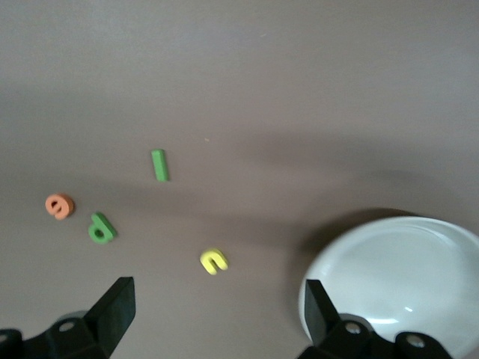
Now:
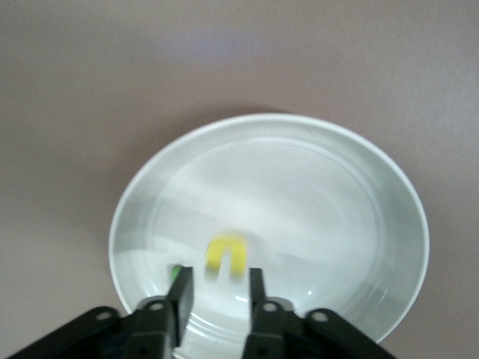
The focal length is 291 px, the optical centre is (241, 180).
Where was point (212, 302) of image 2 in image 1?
hidden
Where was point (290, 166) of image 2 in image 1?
[394, 237]
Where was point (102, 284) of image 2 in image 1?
[285, 329]
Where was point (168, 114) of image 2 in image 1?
[316, 225]
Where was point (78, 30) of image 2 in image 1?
[263, 195]
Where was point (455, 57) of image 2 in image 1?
out of view
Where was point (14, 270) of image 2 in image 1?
[231, 330]
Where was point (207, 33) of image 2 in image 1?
[333, 180]
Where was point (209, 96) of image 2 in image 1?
[339, 210]
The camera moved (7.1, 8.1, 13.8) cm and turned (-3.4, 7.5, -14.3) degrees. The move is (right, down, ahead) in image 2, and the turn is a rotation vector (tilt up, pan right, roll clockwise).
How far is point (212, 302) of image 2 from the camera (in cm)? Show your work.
In image 1: hidden, so can't triangulate
Estimated depth: about 21.8 cm
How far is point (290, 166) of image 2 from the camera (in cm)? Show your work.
In image 1: (394, 237)
Lens distortion: small
Corrected for the turn = (394, 237) rotated by (3.4, -7.5, 14.3) degrees = (332, 246)
Parallax in y = 246 - 166 = 80 px
Pixels from centre = 246 - 180 = 66 px
Depth = (focal length * move down - pixels from centre * move ahead) / parallax = (291 * 8.1 - 66 * 13.8) / 80 = (2357.1 - 910.8) / 80 = 1446.3 / 80 = 18.1 cm
